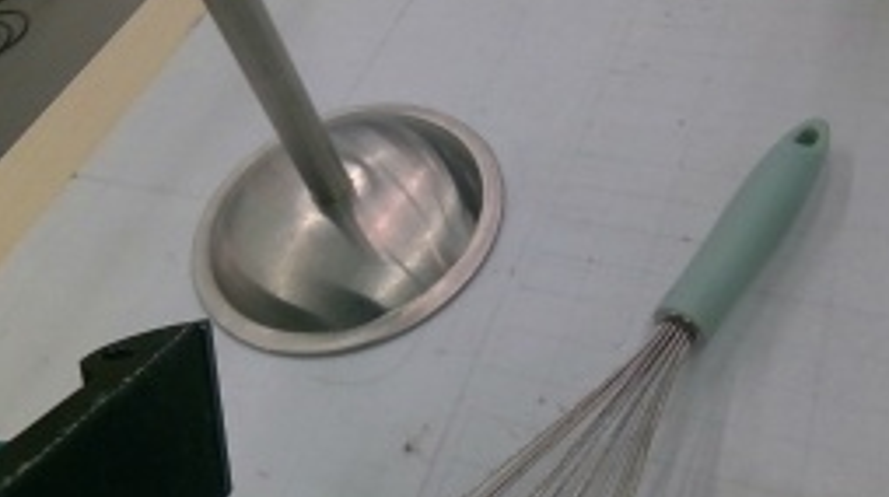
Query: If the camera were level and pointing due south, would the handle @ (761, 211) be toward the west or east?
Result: west
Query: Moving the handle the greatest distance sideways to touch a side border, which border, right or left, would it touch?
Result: left
